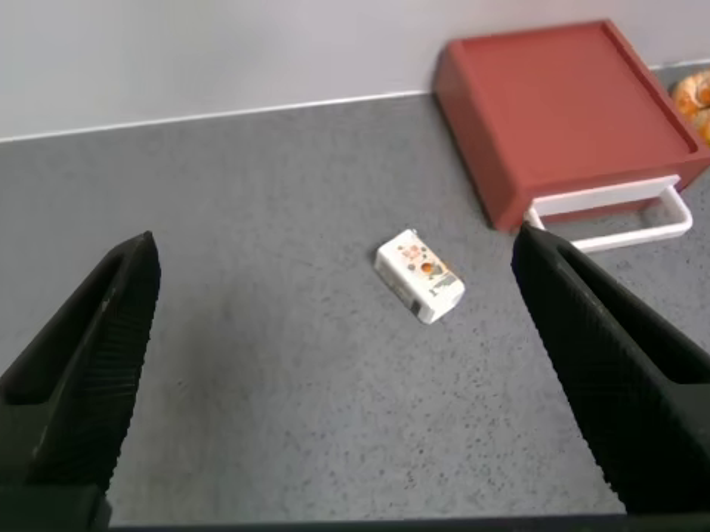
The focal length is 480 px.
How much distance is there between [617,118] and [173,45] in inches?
18.45

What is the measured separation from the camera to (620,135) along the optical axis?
50.2cm

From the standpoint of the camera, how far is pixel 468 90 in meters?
0.521

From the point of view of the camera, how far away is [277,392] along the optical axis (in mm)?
426

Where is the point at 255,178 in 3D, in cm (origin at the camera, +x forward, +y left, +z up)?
(54.1, 11.6, 10.1)

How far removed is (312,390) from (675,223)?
39.0cm

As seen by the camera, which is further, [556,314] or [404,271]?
[404,271]

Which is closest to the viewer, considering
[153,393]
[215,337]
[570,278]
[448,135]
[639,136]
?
[570,278]

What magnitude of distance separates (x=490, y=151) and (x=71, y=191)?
0.463m

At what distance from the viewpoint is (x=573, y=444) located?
16.78 inches

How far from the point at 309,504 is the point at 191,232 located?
0.961ft

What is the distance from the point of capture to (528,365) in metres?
0.457

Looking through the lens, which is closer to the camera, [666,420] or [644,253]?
[666,420]

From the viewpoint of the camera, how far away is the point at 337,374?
438 millimetres

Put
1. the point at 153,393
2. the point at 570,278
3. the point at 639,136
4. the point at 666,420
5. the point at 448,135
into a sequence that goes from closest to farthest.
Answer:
the point at 666,420 → the point at 570,278 → the point at 153,393 → the point at 639,136 → the point at 448,135

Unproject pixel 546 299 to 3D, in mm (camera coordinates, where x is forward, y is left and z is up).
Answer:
(114, -43, -8)

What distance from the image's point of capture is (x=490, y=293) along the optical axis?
0.490 metres

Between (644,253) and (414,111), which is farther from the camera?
(414,111)

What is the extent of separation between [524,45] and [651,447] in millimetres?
572

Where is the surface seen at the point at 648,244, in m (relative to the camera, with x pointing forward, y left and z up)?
(0.529, -0.301, 0.022)

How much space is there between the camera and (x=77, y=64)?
48.6 cm

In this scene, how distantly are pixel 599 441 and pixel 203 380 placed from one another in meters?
0.384

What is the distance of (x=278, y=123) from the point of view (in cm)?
58.5
